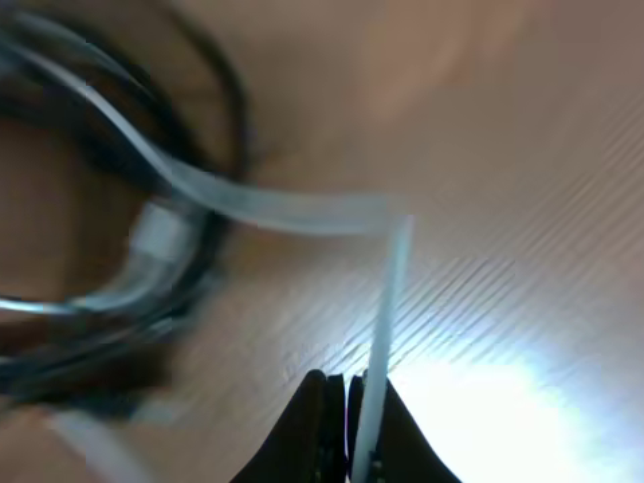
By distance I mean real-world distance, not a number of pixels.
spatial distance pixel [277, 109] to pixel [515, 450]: 15.6 cm
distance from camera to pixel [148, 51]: 14.5 cm
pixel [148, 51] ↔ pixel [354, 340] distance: 12.0 cm
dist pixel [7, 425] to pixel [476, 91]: 20.0 cm
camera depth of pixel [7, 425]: 15.5 cm
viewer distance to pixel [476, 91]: 15.1 cm
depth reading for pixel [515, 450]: 16.4 cm
